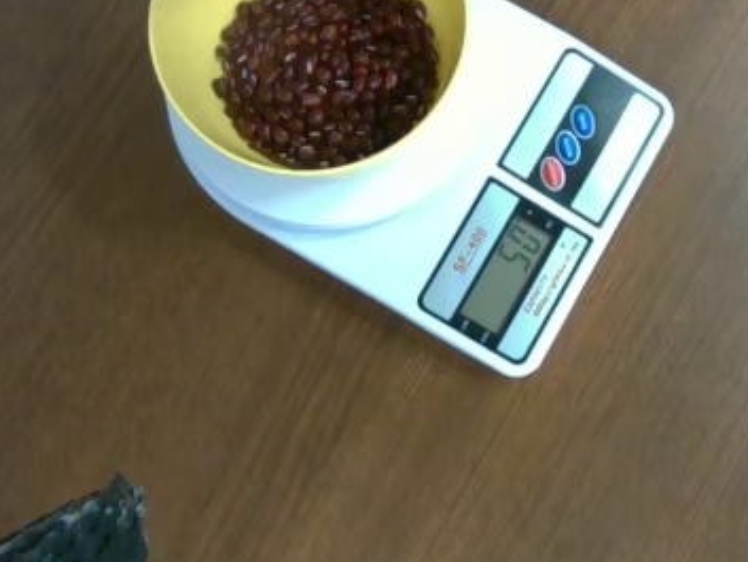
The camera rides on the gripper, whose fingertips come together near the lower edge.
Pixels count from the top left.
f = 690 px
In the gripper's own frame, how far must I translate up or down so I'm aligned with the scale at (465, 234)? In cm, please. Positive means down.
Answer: 4.1
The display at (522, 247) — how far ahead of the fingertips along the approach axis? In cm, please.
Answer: 22.0
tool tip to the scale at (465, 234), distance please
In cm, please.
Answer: 22.3
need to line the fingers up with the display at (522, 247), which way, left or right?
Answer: right
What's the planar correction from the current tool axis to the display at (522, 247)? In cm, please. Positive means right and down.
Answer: (2.2, 4.8)
